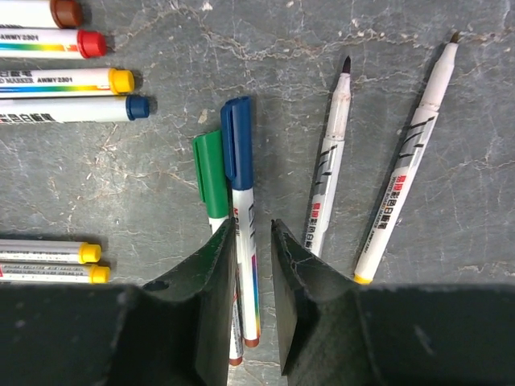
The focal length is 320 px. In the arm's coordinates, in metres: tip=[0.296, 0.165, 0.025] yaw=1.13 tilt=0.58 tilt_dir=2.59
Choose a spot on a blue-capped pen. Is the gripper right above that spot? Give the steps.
Blue-capped pen: at (239, 145)
Going straight down, the gripper lands at: (252, 223)
Offset right in the picture ≈ -0.005 m
Offset up in the picture ≈ 0.039 m
Picture right, in the arm's axes = (cos(yaw), sin(yaw)) = (cos(1.13), sin(1.13)) = (0.427, 0.904)
Picture up, in the arm's axes = (-sin(yaw), cos(yaw)) = (-0.904, 0.427)
Move = offset right · picture right + offset up · picture up = -0.005 · (0.427, 0.904) + 0.039 · (-0.904, 0.427) = (-0.037, 0.012) m
Target = tip + move = (0.296, 0.165) + (-0.037, 0.012) = (0.259, 0.177) m
Length of the move = √((-0.037)² + 0.012²) = 0.039 m
Lined up (within 0.02 m)? 0.039 ≥ 0.02, so no
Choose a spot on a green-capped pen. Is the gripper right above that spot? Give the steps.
Green-capped pen: at (210, 172)
Going straight down, the gripper lands at: (252, 223)
Offset right in the picture ≈ -0.020 m
Offset up in the picture ≈ 0.027 m
Picture right, in the arm's axes = (cos(yaw), sin(yaw)) = (cos(1.13), sin(1.13)) = (0.427, 0.904)
Picture up, in the arm's axes = (-sin(yaw), cos(yaw)) = (-0.904, 0.427)
Move = offset right · picture right + offset up · picture up = -0.020 · (0.427, 0.904) + 0.027 · (-0.904, 0.427) = (-0.033, -0.007) m
Target = tip + move = (0.296, 0.165) + (-0.033, -0.007) = (0.263, 0.158) m
Length of the move = √((-0.033)² + (-0.007)²) = 0.034 m
Lined up (within 0.02 m)? 0.034 ≥ 0.02, so no
